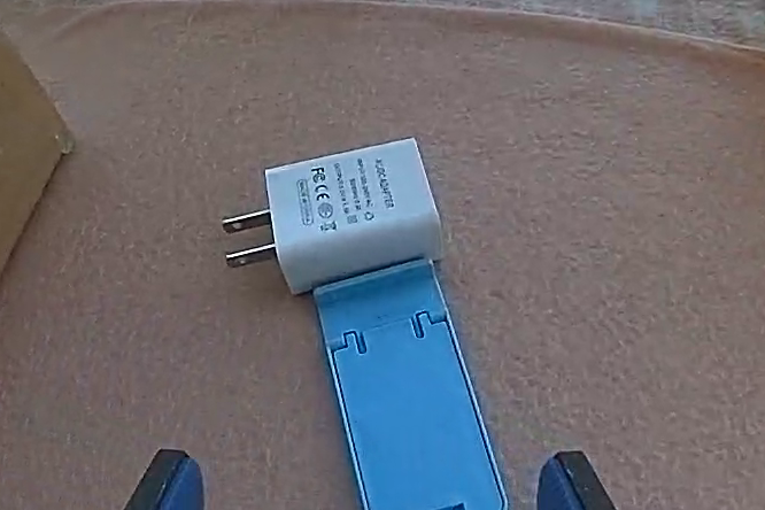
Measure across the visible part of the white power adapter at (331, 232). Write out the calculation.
Actual size: about 3.7 cm
Edge pixels: (313, 158), (342, 278)
Apparent size = sqrt((342 - 313)^2 + (278 - 158)^2) = 123 px
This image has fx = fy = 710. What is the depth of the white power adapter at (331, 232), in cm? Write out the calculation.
Distance = focal length * actual size / apparent size = 710 * 3.7 / 123 = 21.4 cm
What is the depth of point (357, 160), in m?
0.207
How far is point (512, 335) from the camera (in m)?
0.198
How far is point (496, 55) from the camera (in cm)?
25.1
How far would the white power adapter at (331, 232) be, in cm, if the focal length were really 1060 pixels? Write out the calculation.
Distance = focal length * actual size / apparent size = 1060 * 3.7 / 123 = 31.9 cm
